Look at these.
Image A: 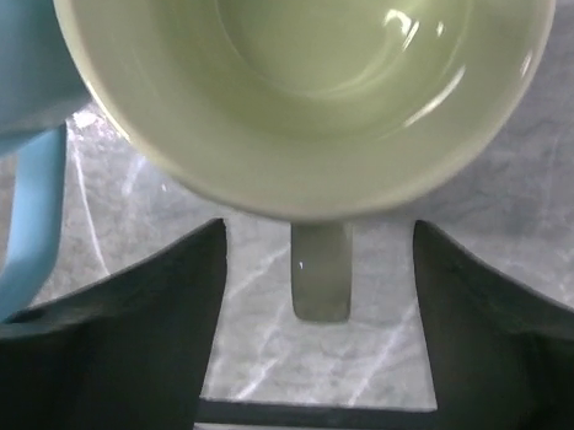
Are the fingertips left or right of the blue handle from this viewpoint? Right.
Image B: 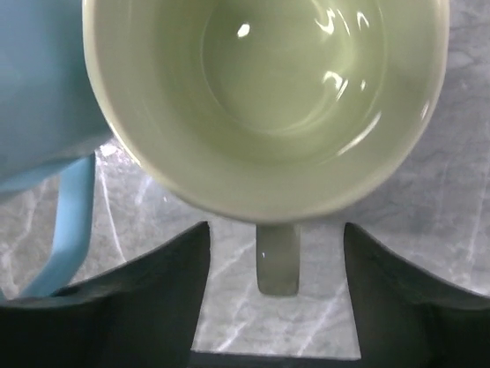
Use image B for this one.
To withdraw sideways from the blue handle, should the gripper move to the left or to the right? Right.
